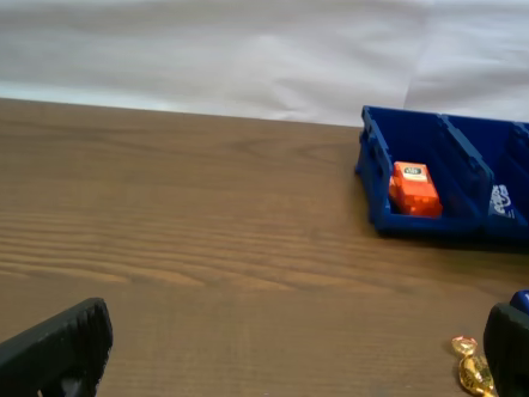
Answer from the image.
Because of the orange candy at <413, 194>, which side of the frame is the risky lane, right or left? -> right
If the camera's far clipping plane were pulled steadily inward, which of the orange candy at <413, 194> or the gold-wrapped candy at <478, 374> would get clipped first? -> the orange candy
